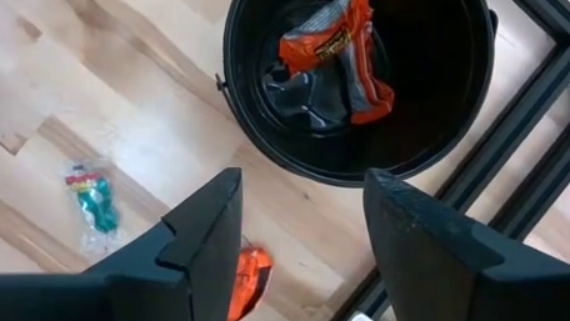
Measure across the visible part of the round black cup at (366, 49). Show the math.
Actual size ≈ 14.4 cm
Endpoints: (224, 49), (493, 49)
Size in pixels = 493 - 224 = 269 px
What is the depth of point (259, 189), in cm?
32.8
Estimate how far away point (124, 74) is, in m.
0.32
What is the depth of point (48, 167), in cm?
31.2
